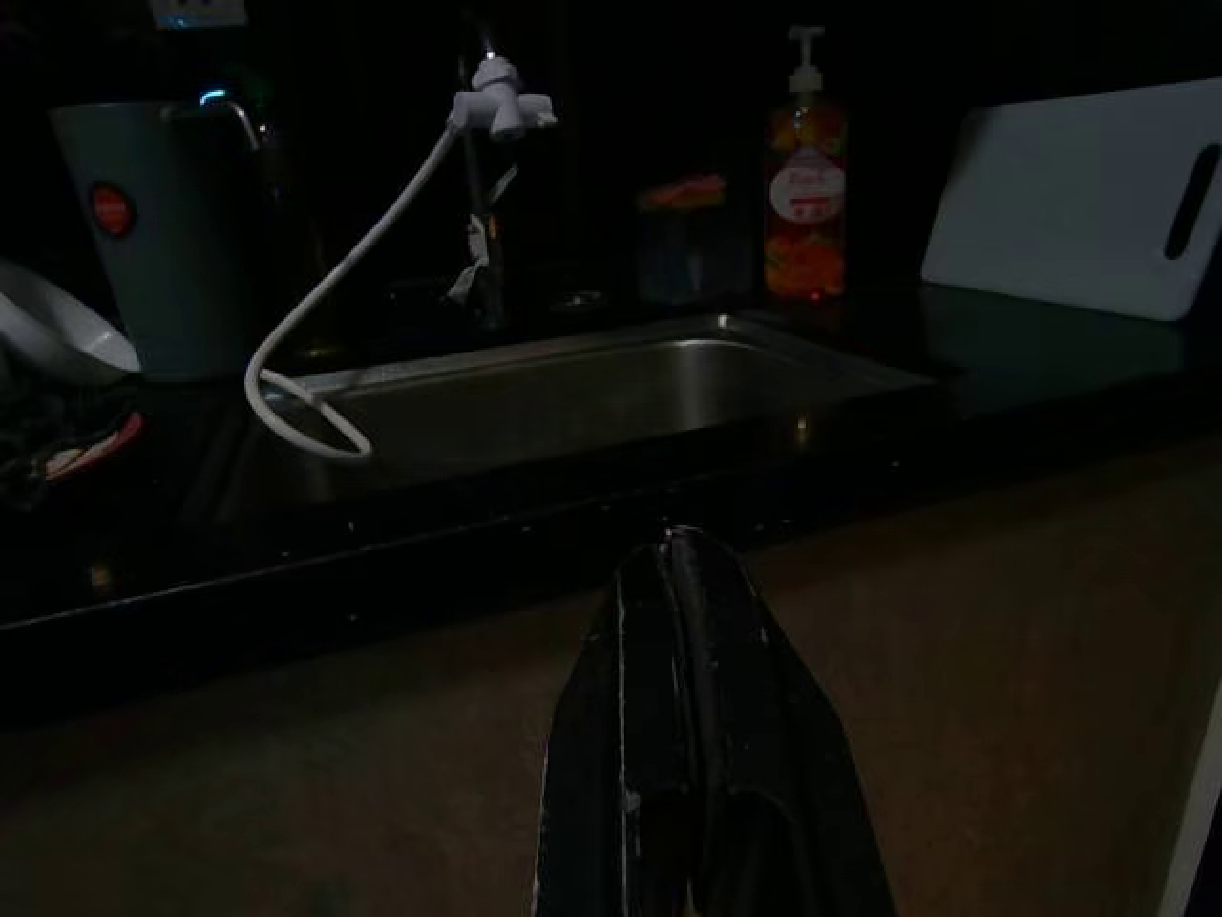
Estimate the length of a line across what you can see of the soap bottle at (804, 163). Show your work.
True span ~ 7.8 cm
Opposite edges: (768, 163), (844, 165)
Span in pixels = sqrt((844 - 768)**2 + (165 - 163)**2) = 76 px
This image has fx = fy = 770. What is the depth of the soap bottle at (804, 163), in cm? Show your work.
Depth = focal length * true span / span in pixels = 770 * 7.8 / 76 = 79.0 cm
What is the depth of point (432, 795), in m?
0.444
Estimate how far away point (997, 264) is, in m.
0.798
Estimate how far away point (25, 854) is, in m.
0.376
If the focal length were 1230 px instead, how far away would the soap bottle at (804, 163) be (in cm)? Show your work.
Depth = focal length * true span / span in pixels = 1230 * 7.8 / 76 = 126.2 cm
